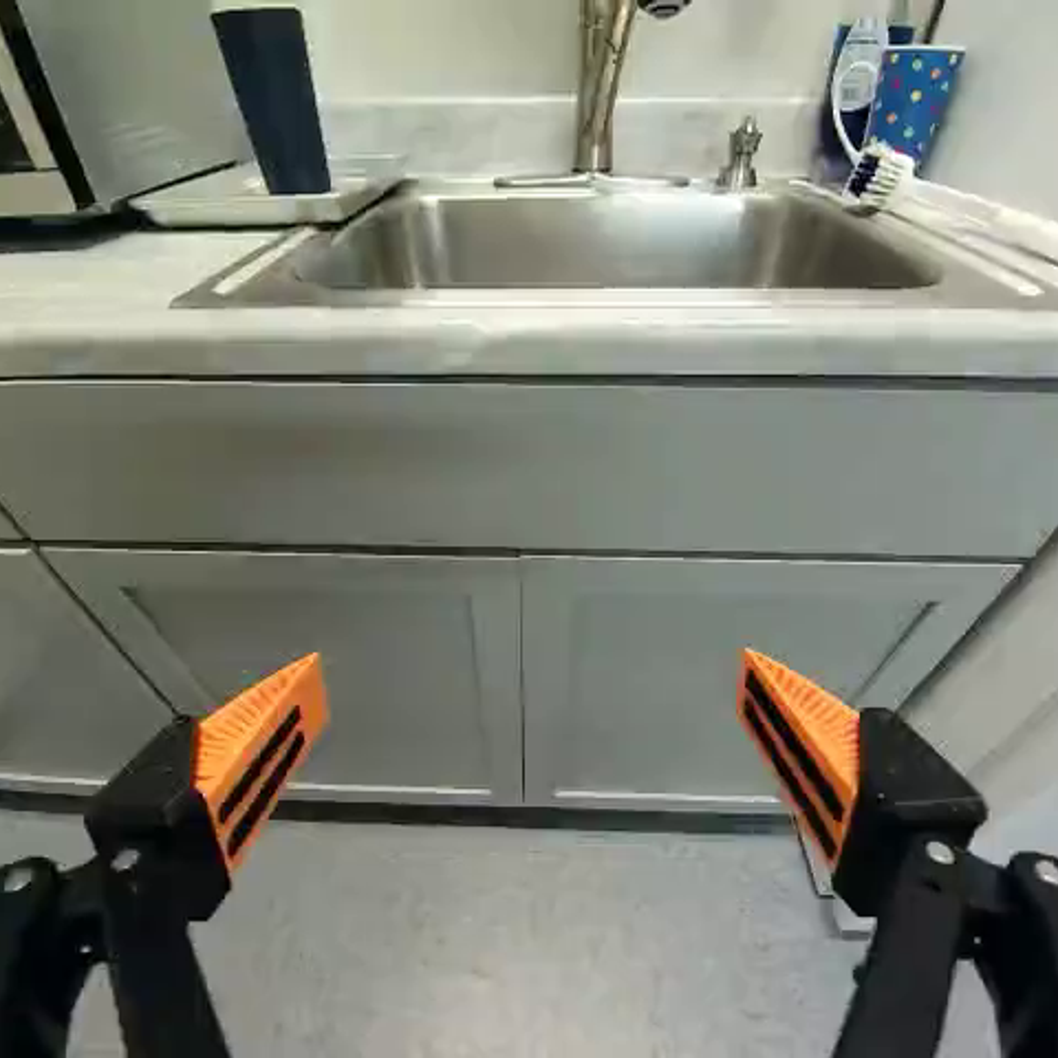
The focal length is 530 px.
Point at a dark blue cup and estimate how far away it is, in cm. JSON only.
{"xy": [272, 102], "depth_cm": 52.2}
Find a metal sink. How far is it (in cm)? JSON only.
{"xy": [611, 241], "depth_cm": 72.4}
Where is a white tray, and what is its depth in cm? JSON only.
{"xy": [250, 203], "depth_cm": 53.4}
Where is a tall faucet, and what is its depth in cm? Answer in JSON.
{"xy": [602, 80], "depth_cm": 63.7}
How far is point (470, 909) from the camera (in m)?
0.863
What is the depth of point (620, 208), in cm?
70.0
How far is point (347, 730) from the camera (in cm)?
74.1
